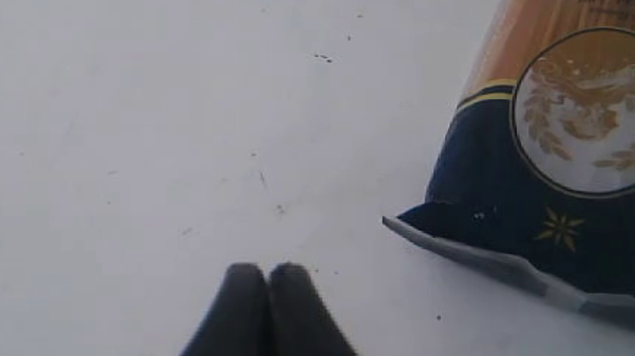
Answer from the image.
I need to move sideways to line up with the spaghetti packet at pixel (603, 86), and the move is 11.7 centimeters to the right.
